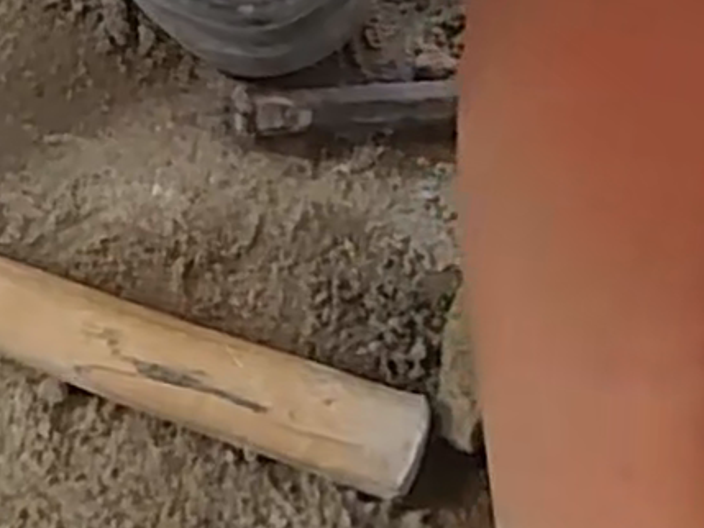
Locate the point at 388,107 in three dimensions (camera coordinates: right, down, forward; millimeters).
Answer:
(13, -61, 435)

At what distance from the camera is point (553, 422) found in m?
0.29

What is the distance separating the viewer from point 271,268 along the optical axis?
1.365 feet

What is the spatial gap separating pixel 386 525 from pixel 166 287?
11.2 cm

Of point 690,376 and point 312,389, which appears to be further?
point 312,389

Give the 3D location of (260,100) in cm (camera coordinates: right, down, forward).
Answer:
(-3.5, -6.2, 42.6)

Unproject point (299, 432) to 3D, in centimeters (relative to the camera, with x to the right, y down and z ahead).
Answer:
(-1.8, 5.3, 36.8)

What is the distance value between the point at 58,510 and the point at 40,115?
159mm

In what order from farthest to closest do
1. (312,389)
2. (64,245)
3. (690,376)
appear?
(64,245) > (312,389) > (690,376)

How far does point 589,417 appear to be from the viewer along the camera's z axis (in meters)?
0.28

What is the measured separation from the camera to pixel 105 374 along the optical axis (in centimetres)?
37.4

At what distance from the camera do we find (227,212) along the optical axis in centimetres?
42.5

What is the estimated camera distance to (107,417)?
15.31 inches

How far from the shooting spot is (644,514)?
0.27m

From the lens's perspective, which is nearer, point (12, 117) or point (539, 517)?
point (539, 517)

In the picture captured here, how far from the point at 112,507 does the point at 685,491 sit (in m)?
0.19

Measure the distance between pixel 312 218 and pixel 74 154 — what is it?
0.10 metres

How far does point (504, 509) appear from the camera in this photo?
29.9cm

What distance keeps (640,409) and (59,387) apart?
200mm

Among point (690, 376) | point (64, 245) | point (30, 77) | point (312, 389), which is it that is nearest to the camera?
point (690, 376)

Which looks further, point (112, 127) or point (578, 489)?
point (112, 127)

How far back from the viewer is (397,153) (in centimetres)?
44.4

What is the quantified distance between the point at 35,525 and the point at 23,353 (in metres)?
0.06
